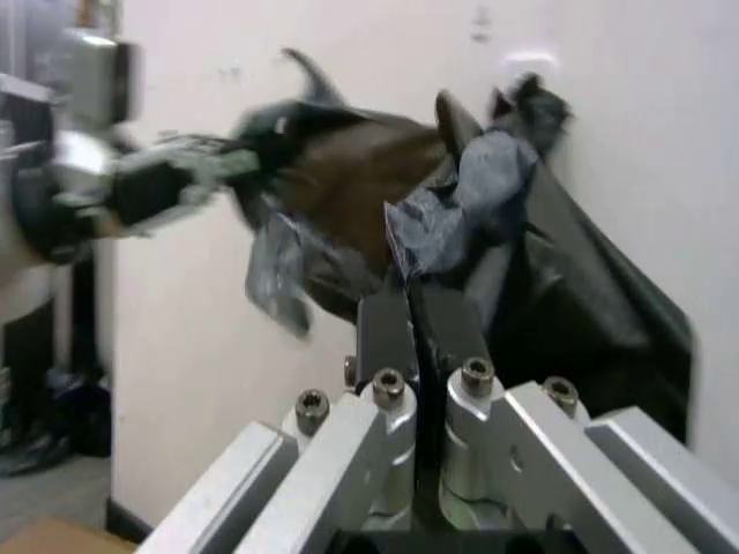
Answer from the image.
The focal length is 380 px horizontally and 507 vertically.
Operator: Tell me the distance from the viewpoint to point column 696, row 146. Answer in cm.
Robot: Depth: 32.2 centimeters.
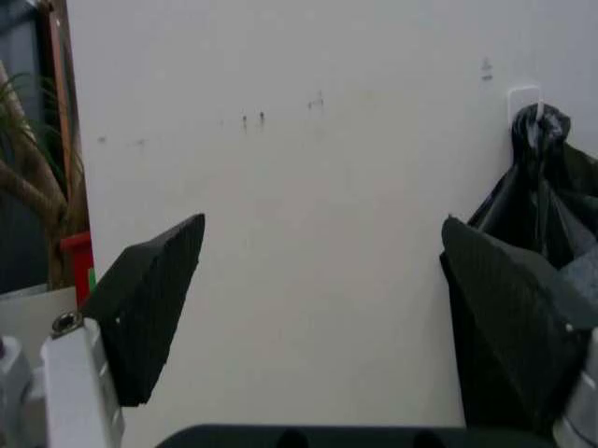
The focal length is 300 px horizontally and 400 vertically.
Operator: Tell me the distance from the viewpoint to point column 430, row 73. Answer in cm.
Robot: Depth: 51.4 centimeters.
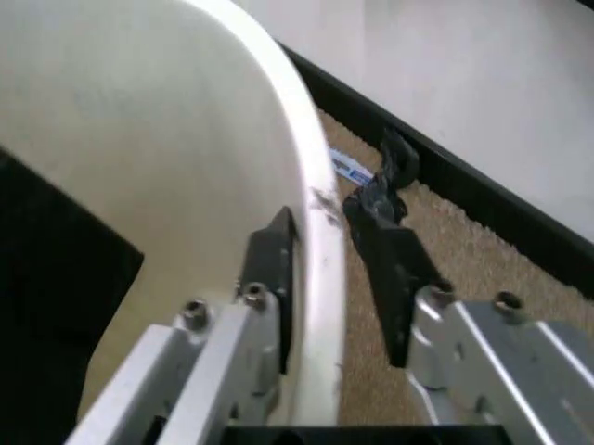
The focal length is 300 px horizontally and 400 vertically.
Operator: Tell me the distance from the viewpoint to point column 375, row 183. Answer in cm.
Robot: Depth: 39.3 centimeters.
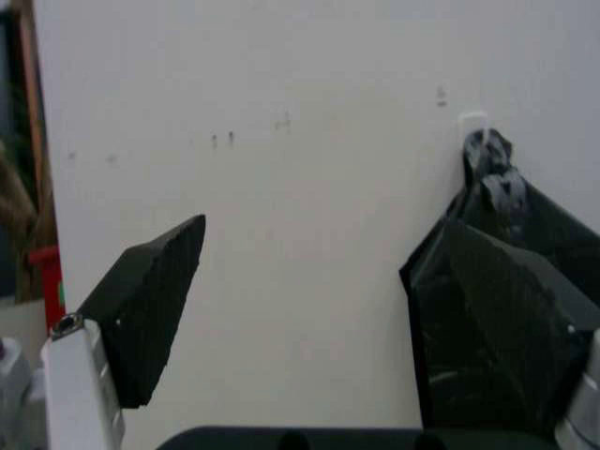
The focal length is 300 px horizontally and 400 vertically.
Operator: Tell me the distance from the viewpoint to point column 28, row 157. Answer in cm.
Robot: Depth: 97.5 centimeters.
